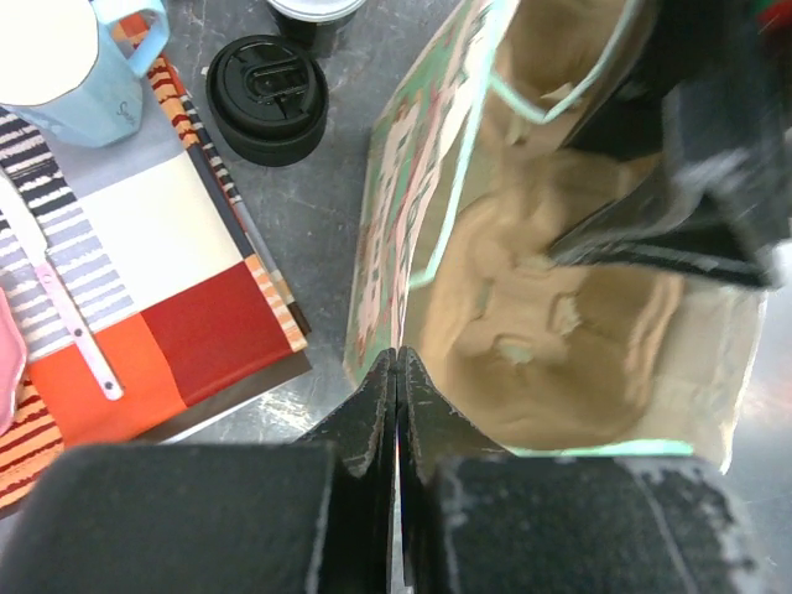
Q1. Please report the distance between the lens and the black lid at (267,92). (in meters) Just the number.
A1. 0.352

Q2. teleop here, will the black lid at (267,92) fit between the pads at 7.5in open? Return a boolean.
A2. true

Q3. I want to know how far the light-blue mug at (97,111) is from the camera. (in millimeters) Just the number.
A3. 309

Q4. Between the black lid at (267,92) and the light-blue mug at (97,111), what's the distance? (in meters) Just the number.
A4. 0.112

